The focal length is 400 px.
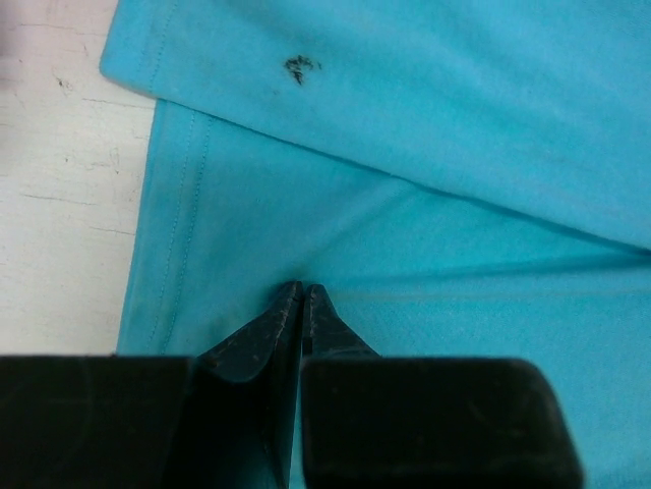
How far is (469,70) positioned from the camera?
0.135 meters

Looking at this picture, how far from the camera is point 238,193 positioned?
148mm

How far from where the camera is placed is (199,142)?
147 millimetres

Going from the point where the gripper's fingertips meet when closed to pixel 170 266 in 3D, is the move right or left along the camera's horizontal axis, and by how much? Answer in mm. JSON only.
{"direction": "left", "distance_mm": 50}

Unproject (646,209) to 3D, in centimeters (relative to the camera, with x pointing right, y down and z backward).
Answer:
(11.3, -1.3, -13.6)

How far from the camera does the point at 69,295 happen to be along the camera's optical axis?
0.515 ft

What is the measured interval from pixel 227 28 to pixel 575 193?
135mm

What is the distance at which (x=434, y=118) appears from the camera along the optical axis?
0.457ft

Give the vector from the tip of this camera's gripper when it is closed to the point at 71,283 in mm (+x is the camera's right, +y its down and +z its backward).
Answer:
(-92, -3, -7)

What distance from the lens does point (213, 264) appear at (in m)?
0.150

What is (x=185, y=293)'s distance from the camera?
15.2cm

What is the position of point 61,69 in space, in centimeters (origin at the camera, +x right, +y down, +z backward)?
(-9.7, -6.8, -14.9)

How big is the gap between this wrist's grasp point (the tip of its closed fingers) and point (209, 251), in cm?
3.9

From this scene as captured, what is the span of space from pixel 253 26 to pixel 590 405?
0.185 m

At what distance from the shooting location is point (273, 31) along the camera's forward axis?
14.0 centimetres

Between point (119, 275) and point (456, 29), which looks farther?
point (119, 275)

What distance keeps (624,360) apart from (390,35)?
0.143 m

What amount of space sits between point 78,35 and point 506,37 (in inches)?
6.07

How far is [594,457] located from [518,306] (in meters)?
0.065

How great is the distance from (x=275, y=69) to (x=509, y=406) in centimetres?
13.7

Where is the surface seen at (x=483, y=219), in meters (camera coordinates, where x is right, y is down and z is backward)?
(0.060, -0.010, -0.143)

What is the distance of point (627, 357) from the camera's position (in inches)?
5.65

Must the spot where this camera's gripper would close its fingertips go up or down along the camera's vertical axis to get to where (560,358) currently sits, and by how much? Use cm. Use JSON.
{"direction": "down", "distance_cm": 2.4}
